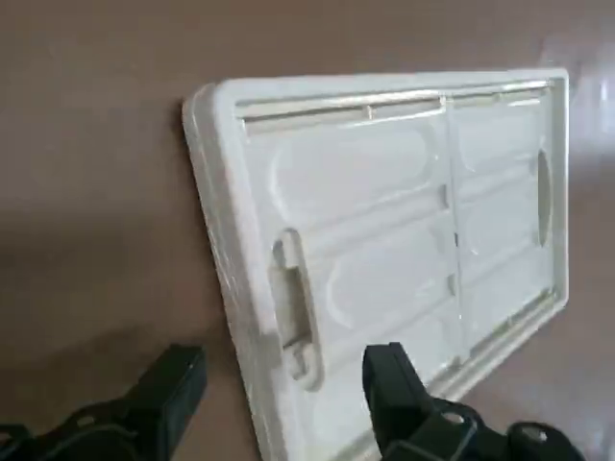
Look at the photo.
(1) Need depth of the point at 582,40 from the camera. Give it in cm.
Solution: 53cm.
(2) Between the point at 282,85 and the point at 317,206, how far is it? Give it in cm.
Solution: 8cm.
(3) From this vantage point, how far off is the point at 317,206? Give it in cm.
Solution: 24cm.
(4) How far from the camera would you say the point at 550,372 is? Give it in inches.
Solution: 22in.
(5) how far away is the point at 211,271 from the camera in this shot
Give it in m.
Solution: 0.23m.
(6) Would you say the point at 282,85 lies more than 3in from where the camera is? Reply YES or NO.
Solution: YES.
